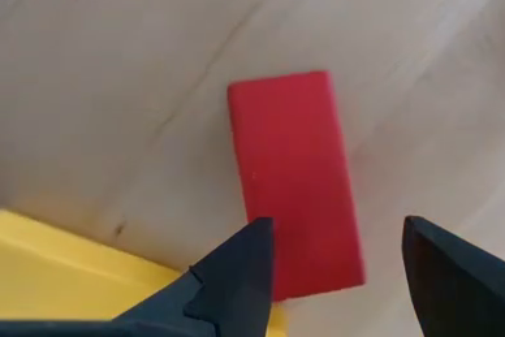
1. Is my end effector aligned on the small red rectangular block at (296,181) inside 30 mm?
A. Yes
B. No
A.
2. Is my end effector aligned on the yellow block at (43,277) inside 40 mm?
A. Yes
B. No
B.
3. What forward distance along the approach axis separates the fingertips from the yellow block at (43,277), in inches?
0.3 in
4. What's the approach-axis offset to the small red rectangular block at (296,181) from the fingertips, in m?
0.017 m
